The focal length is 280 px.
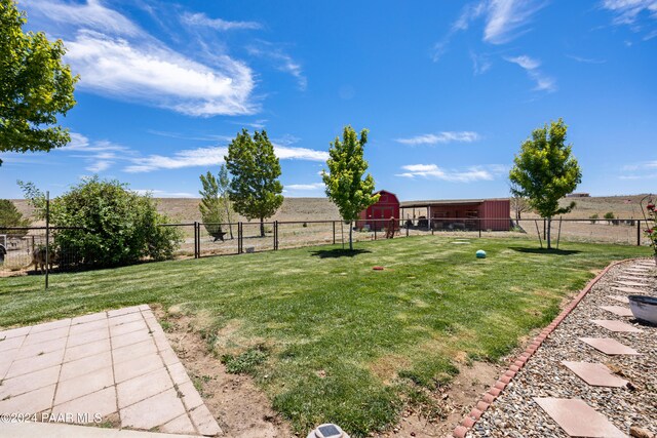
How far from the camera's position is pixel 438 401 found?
106 inches

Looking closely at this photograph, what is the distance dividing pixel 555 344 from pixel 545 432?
2.14m

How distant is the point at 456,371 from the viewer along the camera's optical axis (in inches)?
125

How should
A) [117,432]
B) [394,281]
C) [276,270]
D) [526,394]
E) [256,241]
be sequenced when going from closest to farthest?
[117,432]
[526,394]
[394,281]
[276,270]
[256,241]

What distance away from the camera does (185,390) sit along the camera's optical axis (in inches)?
112

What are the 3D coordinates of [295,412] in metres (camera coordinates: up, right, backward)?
(-1.72, -0.30, -2.47)

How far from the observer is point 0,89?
597 centimetres

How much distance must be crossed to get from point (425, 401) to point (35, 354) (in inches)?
190

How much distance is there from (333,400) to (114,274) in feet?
30.5

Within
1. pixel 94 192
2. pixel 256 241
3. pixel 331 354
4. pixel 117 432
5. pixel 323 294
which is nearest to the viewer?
pixel 117 432

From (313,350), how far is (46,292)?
282 inches

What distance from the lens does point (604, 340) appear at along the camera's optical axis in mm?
3996

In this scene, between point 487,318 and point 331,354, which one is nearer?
point 331,354

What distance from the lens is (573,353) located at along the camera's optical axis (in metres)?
3.62

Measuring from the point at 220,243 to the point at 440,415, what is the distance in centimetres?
1973

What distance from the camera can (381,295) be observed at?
19.6 feet

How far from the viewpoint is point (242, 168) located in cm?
2955

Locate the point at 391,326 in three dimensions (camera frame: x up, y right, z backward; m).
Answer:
(-1.67, 0.98, -4.32)

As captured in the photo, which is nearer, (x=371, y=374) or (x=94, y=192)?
(x=371, y=374)

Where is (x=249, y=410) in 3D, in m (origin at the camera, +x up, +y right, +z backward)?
(-1.77, -0.72, -2.57)

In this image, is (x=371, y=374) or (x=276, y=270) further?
(x=276, y=270)

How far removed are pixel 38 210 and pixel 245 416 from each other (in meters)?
12.2

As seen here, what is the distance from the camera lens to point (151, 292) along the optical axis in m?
6.43
